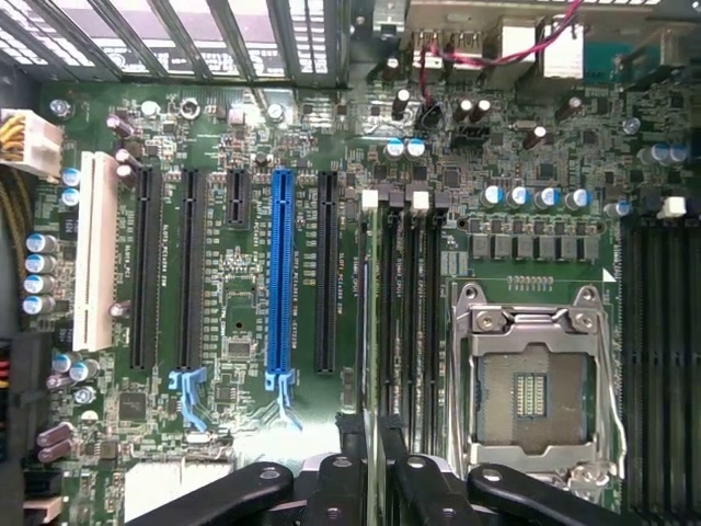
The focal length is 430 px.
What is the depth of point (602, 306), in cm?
20.4
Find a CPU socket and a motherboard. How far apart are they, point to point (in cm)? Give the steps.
CPU socket: pixel (533, 388), depth ~ 19.9 cm
Motherboard: pixel (239, 330), depth ~ 19.9 cm
Offset across the image ~ 13.9 cm
Depth offset = 19.9 - 19.9 = 0.0 cm
Straight-line distance = sqrt(offset across the image**2 + depth offset**2) = sqrt(13.9**2 + 0.0**2) = 13.9 cm
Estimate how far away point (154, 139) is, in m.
0.201
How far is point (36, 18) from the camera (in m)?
0.156
